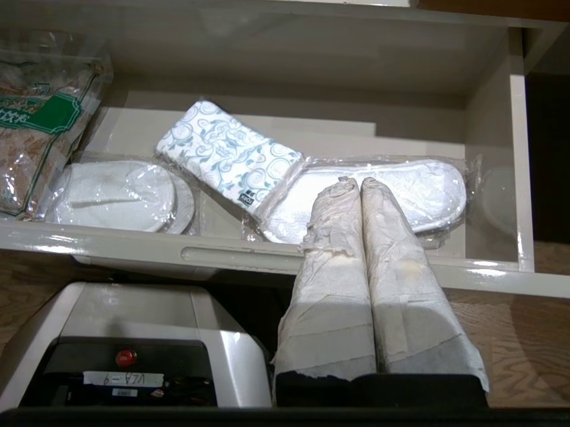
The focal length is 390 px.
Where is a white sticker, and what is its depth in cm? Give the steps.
Position in the image: (95, 377)
Endpoints: (83, 377), (162, 380)
Size in the image = sqrt((162 - 83)^2 + (380 - 377)^2) = 79 px
Physical size ≈ 12.6 cm
Depth = focal length * physical size / size in the image = 390 * 12.6 / 79 = 62.2 cm
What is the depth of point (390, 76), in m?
0.532
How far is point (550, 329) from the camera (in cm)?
86.4
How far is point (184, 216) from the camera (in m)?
0.500
